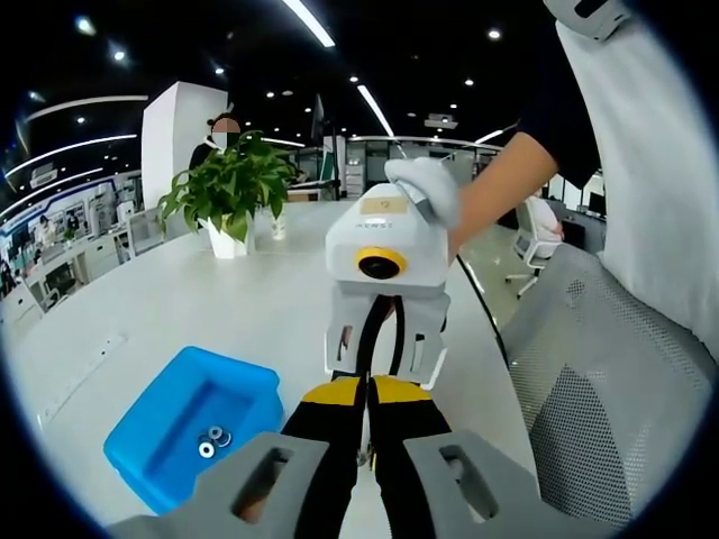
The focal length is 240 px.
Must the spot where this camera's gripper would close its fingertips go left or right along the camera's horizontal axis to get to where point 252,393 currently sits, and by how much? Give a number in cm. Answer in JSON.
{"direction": "left", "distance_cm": 11.3}

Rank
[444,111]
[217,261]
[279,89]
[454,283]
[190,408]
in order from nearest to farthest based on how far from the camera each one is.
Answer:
1. [190,408]
2. [454,283]
3. [217,261]
4. [279,89]
5. [444,111]

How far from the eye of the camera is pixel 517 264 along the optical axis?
2563 millimetres

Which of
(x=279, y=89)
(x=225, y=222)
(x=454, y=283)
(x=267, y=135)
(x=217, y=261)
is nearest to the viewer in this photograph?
(x=454, y=283)

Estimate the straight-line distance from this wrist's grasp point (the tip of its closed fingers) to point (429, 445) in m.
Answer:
0.062

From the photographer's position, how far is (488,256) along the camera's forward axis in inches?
112.16

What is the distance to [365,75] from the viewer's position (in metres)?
2.815

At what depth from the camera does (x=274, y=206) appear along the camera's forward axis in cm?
58.3

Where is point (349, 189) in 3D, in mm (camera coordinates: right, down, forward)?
(-337, -1935, 5382)

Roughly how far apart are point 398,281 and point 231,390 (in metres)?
0.206

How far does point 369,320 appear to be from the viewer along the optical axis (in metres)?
0.165

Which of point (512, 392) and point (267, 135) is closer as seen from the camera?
point (512, 392)

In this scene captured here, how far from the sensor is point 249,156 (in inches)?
20.28

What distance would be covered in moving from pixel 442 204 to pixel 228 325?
338 millimetres

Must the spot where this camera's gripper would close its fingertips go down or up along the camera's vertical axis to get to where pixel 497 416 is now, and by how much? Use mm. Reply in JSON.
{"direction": "down", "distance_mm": 84}

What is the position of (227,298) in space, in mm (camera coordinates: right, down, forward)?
(-257, 51, 392)

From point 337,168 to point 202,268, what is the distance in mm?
1552

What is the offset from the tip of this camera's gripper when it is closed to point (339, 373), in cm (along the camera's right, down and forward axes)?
(-2.0, 1.2, 3.6)

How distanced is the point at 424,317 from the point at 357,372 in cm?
5.8

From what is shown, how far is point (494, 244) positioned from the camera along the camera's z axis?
132.72 inches

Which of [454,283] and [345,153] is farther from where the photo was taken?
[345,153]

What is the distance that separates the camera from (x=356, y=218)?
12.1 cm

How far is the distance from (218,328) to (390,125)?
5.805m

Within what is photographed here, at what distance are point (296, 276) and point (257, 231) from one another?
0.517m

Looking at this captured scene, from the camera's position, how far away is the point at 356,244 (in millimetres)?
121

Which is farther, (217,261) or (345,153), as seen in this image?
(345,153)

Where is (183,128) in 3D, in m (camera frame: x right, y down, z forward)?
(-2.265, -1.787, 1.907)
